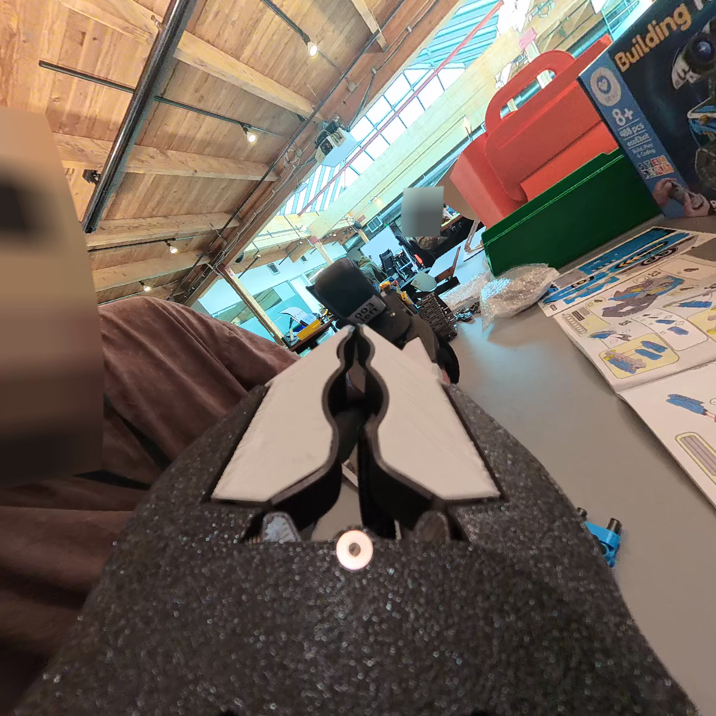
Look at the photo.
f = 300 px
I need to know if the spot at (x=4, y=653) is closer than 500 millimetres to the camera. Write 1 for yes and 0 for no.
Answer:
1
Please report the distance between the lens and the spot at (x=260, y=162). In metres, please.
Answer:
4.739 metres
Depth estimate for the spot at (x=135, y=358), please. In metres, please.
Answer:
0.378 metres
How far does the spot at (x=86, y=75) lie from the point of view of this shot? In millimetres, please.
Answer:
2412 millimetres
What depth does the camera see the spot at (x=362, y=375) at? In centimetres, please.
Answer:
29.7 centimetres
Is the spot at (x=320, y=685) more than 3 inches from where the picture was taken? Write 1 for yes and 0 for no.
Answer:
0
